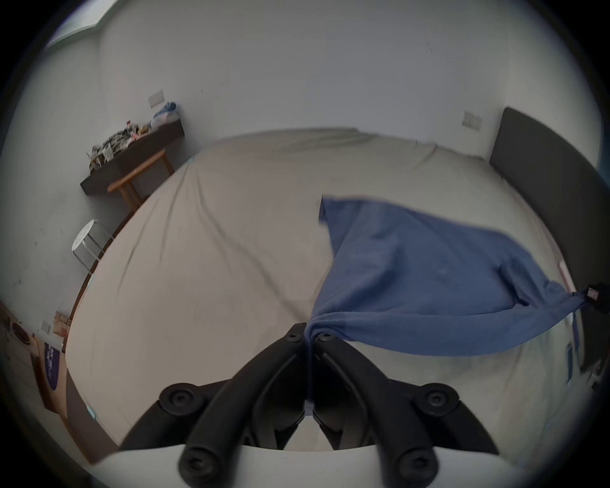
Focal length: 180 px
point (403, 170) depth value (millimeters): 575
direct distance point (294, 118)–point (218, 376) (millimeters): 1210
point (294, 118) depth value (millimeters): 928
